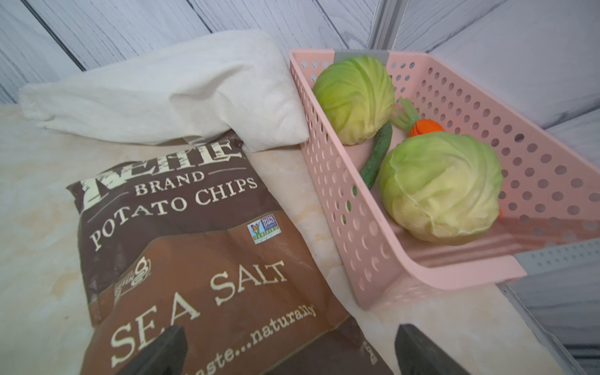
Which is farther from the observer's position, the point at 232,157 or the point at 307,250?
the point at 232,157

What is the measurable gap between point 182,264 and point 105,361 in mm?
55

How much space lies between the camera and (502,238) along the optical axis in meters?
0.223

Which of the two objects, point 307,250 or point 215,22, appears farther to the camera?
point 215,22

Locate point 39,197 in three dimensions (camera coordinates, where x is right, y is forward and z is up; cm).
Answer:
(-24.1, 19.4, -0.9)

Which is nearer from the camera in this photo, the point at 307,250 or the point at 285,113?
the point at 307,250

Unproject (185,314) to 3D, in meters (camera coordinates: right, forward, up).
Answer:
(-0.064, 0.117, -0.066)

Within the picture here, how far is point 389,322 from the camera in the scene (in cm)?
16.2

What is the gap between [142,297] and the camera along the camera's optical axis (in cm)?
12.2

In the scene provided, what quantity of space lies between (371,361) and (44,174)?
0.326m

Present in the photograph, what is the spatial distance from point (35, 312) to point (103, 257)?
2.29 inches

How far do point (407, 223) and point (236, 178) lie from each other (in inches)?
5.74

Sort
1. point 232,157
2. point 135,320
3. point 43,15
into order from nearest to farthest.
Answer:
point 135,320 < point 232,157 < point 43,15

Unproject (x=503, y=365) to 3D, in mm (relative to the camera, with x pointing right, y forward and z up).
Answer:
(145, 156, -118)

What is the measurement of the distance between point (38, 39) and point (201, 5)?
0.654 ft

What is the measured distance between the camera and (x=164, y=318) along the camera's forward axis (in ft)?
0.378

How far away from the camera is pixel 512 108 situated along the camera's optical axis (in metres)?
0.240

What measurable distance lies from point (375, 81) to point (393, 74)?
11.7 centimetres

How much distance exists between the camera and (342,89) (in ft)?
0.782

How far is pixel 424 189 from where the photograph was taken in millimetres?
167

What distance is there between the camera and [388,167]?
193 mm

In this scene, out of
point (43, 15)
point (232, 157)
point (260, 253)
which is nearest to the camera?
point (260, 253)

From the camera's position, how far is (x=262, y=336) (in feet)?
0.380
